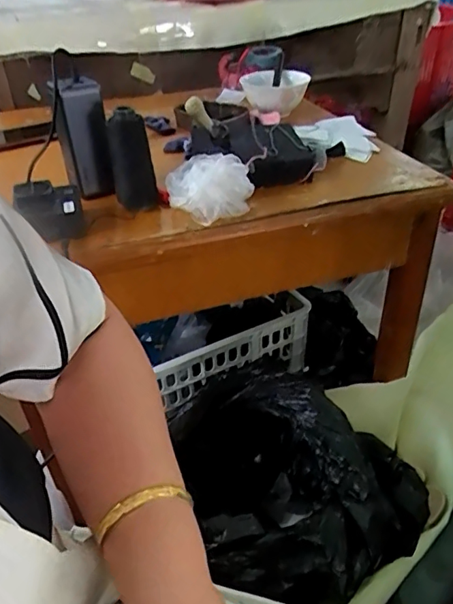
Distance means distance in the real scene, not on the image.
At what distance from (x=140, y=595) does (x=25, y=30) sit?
39.76 inches

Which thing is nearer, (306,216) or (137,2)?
(306,216)

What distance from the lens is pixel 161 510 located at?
0.926 feet

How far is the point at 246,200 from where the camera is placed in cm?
62.1

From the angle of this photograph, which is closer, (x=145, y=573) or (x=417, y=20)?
(x=145, y=573)

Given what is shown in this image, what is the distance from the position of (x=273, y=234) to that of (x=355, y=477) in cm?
33.4

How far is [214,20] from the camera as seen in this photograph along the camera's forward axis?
112.8cm

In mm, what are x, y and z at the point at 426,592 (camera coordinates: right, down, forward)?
(293, 426, 705)

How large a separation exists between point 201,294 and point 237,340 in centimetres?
31.8

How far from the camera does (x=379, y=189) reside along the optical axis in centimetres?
66.2

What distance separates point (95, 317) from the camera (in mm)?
357

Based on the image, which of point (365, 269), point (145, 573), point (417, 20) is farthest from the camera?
point (417, 20)

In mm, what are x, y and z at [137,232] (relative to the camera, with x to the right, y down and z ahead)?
(-99, -77, 585)

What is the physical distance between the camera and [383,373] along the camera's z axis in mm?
902

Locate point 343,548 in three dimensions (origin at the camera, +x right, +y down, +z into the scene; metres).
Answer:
(0.147, 0.310, 0.615)

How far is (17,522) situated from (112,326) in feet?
0.602

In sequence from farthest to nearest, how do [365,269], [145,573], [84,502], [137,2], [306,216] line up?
[137,2], [365,269], [306,216], [84,502], [145,573]

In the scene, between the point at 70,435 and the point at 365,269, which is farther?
the point at 365,269

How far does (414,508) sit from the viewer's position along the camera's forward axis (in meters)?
0.733

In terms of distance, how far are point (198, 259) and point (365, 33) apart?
106.8 cm

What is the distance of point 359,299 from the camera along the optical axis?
1.286 metres

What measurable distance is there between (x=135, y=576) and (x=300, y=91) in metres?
0.878

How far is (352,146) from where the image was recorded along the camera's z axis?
82.2cm
